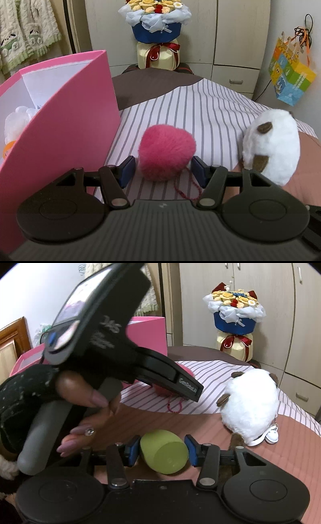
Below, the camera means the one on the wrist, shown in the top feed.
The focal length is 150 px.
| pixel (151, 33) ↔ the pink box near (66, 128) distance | 19.8 in |
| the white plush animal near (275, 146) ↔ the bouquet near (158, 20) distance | 19.3 in |
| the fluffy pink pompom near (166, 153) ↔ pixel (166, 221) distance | 3.4 in |
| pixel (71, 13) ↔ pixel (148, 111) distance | 39.0 in |
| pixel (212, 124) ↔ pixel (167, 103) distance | 3.1 in |
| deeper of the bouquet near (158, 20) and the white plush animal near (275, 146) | The bouquet |
